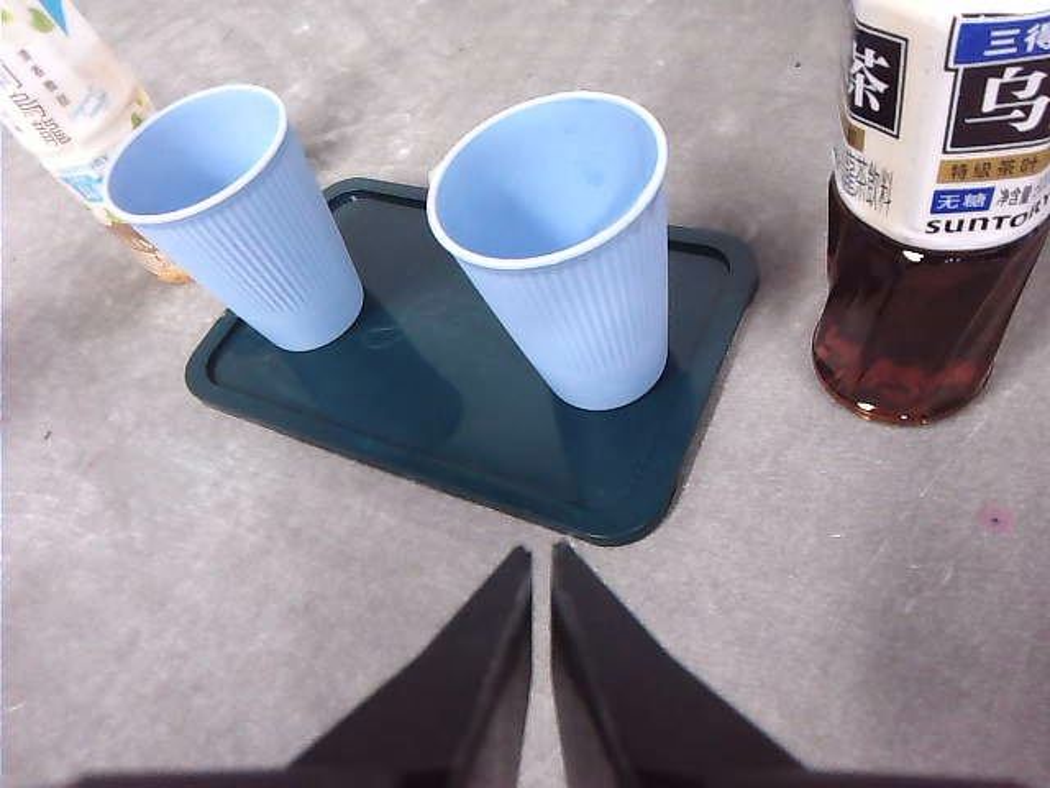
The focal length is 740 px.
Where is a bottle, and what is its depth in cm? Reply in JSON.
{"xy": [71, 102], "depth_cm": 34.5}
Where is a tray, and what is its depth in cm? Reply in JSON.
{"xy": [424, 393], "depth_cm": 34.8}
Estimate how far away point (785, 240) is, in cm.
34.7
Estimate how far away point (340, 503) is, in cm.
33.2
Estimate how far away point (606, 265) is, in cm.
23.6
